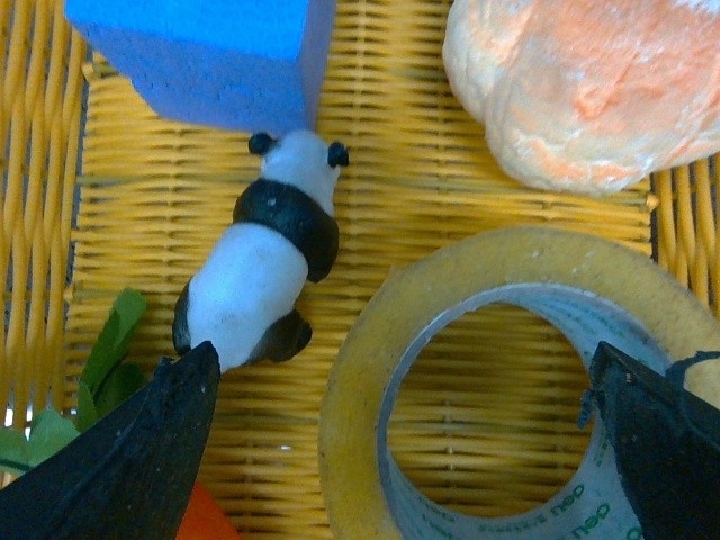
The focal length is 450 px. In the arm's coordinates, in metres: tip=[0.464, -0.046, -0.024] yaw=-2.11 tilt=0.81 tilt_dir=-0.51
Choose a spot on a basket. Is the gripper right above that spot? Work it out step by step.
Basket: pixel (136, 222)
Where the gripper would land: (401, 361)
Gap right in the picture ~ -0.096 m
Gap up in the picture ~ 0.054 m
Picture right, in the arm's axes = (cos(yaw), sin(yaw)) = (cos(-2.11), sin(-2.11)) = (-0.513, -0.858)
Picture up, in the arm's axes = (-sin(yaw), cos(yaw)) = (0.858, -0.513)
Move = gap right * picture right + gap up * picture up = -0.096 * (-0.513, -0.858) + 0.054 * (0.858, -0.513) = (0.096, 0.055) m
New position = tip + move = (0.464, -0.046) + (0.096, 0.055) = (0.560, 0.009) m
Length of the move = sqrt(0.096**2 + 0.055**2) = 0.111 m
Lined up (within 0.02 m)? 0.111 >= 0.02, so no
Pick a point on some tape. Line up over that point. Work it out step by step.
Tape: pixel (601, 291)
Where the gripper would land: (401, 361)
Gap right in the picture ~ 0.050 m
Gap up in the picture ~ 0.017 m
Picture right, in the arm's axes = (cos(yaw), sin(yaw)) = (cos(-2.11), sin(-2.11)) = (-0.513, -0.858)
Picture up, in the arm's axes = (-sin(yaw), cos(yaw)) = (0.858, -0.513)
Move = gap right * picture right + gap up * picture up = 0.050 * (-0.513, -0.858) + 0.017 * (0.858, -0.513) = (-0.011, -0.052) m
New position = tip + move = (0.464, -0.046) + (-0.011, -0.052) = (0.453, -0.098) m
Length of the move = sqrt((-0.011)**2 + (-0.052)**2) = 0.053 m
Lined up already (within 0.02 m)? 0.053 >= 0.02, so no
